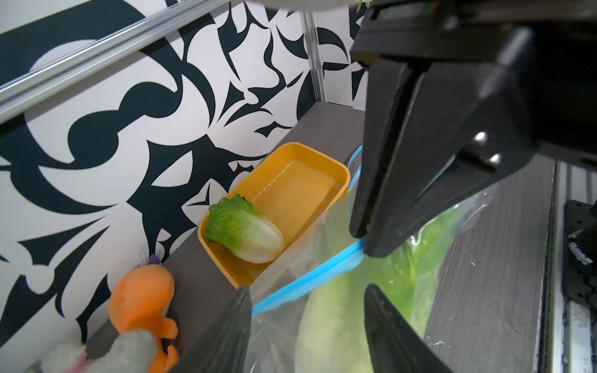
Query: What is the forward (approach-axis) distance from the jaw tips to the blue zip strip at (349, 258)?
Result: 0.7 inches
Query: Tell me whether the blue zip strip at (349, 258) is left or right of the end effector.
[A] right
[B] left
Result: [A] right
